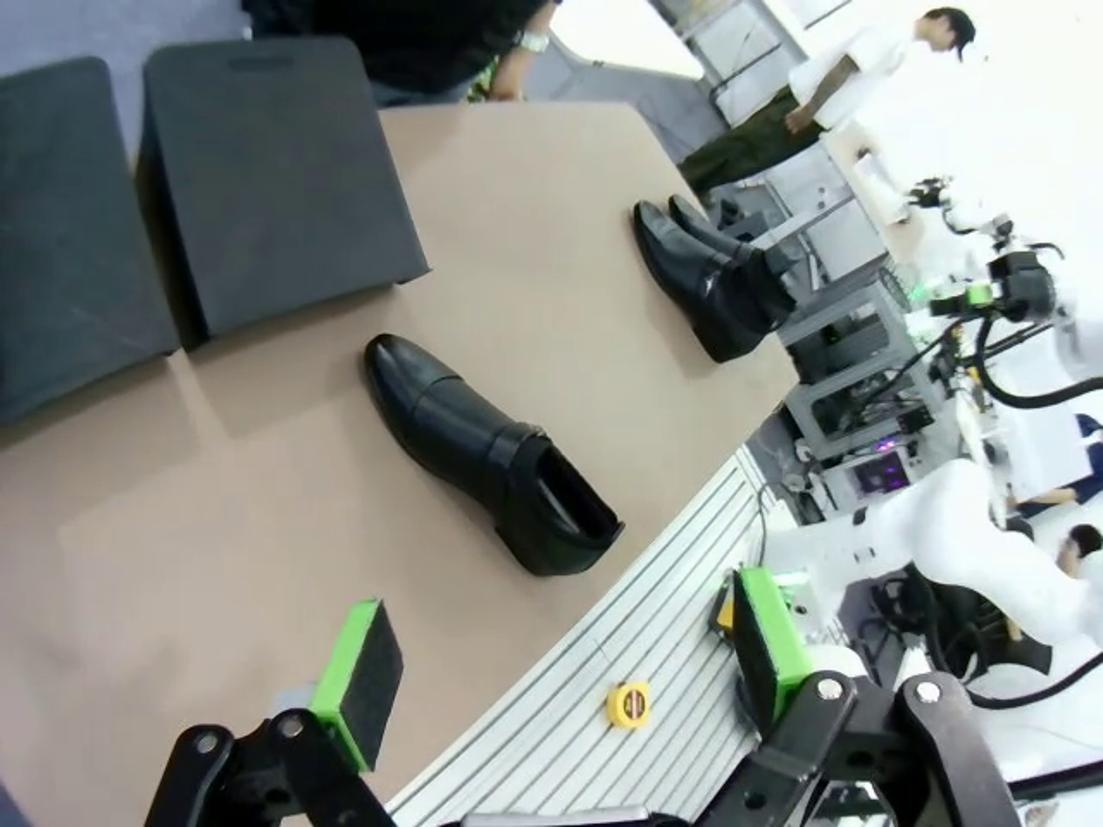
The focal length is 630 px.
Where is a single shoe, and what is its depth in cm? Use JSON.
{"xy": [492, 452], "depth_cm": 49.8}
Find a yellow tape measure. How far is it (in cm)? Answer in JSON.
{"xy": [629, 703], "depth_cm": 73.7}
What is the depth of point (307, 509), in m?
0.464
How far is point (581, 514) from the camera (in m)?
0.539
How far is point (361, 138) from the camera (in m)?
0.498
